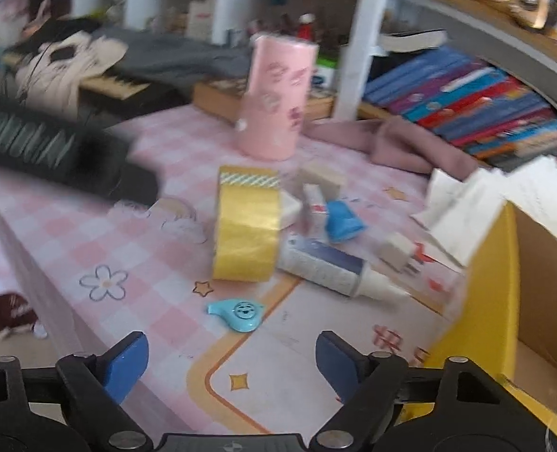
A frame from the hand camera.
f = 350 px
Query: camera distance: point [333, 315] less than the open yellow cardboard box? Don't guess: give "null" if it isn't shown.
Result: No.
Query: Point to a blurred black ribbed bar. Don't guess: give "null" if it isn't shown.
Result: [30, 142]
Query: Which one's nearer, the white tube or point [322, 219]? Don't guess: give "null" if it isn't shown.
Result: The white tube.
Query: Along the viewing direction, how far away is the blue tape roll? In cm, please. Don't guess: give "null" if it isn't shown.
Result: null
